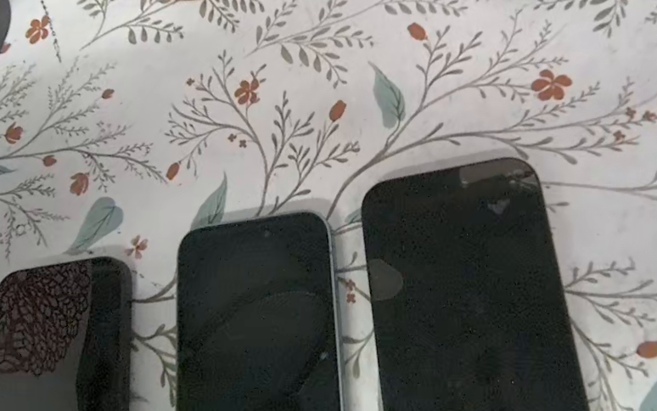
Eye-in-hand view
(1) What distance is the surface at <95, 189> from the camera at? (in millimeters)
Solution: 284 mm
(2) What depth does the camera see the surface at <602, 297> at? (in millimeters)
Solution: 214 mm
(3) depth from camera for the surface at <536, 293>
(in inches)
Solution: 8.3 in
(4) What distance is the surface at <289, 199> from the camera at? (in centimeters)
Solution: 25.7 cm
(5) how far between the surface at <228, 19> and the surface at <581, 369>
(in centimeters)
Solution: 22.0 cm
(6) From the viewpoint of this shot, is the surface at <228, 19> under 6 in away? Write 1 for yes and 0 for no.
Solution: 0
